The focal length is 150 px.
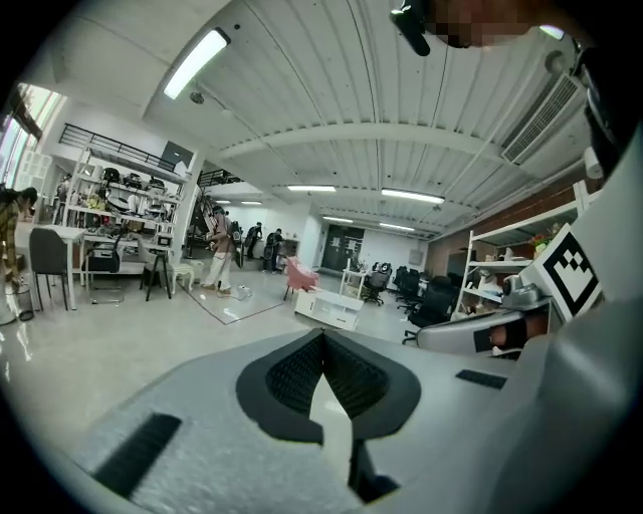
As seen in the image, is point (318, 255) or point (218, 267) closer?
point (218, 267)

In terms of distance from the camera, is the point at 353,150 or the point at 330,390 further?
the point at 353,150

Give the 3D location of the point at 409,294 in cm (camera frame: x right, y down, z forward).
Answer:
(236.0, 107.1, 364.6)

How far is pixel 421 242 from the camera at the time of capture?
4.57 meters

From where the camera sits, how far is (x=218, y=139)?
7.514 ft

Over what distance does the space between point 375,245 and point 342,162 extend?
303.6 centimetres

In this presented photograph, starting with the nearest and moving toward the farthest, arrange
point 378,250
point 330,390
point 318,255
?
1. point 330,390
2. point 378,250
3. point 318,255

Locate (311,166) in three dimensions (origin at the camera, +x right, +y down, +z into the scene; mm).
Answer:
(-190, -1937, 3045)

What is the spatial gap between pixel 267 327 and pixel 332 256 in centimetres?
369.5

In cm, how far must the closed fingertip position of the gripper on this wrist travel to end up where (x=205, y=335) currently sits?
182.8

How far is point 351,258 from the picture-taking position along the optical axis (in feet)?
13.21

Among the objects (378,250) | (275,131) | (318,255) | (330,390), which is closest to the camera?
(330,390)

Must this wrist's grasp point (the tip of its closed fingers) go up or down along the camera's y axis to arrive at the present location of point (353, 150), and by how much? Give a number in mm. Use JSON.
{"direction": "up", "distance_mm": 1830}

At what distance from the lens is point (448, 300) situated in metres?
1.89

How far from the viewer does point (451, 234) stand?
3.82 meters

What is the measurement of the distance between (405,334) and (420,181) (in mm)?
2924

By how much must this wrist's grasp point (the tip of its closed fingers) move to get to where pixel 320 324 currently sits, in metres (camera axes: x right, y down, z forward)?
(-0.003, 1.036, 2.116)

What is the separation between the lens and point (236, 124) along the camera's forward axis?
193.1 cm

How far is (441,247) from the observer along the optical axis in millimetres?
4276

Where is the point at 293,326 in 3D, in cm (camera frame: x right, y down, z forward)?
(-37.3, 100.9, 198.4)

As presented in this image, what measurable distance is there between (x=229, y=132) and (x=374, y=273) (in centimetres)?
479.0

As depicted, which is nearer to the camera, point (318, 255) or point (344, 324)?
point (344, 324)

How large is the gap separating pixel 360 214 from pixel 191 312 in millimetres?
5114

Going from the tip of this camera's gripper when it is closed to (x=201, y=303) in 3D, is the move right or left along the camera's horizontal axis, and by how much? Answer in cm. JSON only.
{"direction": "left", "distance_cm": 172.9}

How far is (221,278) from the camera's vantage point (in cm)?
241.1

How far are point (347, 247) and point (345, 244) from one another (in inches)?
4.88

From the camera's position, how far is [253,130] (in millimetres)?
2055
